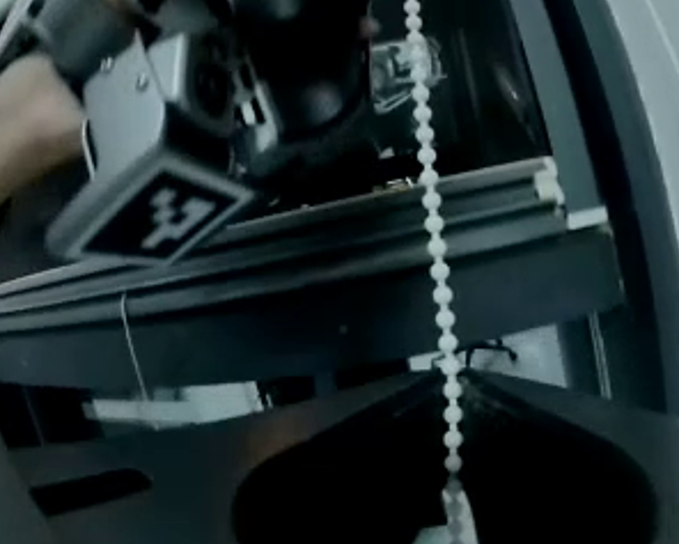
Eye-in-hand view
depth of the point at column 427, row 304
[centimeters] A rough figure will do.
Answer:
26
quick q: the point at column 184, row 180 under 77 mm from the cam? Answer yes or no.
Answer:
No.
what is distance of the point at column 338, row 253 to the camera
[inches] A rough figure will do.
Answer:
10
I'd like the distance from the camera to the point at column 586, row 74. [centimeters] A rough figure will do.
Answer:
18
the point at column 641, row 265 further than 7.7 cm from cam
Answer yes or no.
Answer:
Yes.
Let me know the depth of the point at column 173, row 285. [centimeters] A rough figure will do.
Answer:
31
